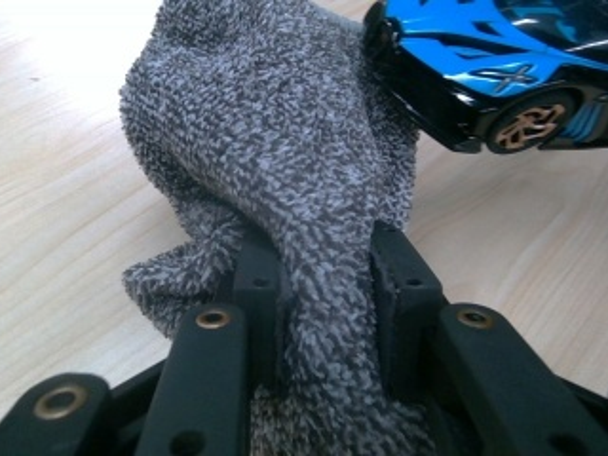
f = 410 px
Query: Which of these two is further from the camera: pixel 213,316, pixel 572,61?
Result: Pixel 572,61
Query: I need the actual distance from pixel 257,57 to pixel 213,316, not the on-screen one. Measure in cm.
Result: About 5.9 cm
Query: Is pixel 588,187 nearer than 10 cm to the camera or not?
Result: No
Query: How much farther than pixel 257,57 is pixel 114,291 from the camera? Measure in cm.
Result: About 6.9 cm
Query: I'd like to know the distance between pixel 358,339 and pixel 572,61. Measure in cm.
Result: About 9.6 cm
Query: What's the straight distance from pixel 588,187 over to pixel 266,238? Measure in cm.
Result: About 20.1 cm
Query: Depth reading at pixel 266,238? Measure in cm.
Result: About 8.1 cm
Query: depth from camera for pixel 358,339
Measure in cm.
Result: About 6.7 cm
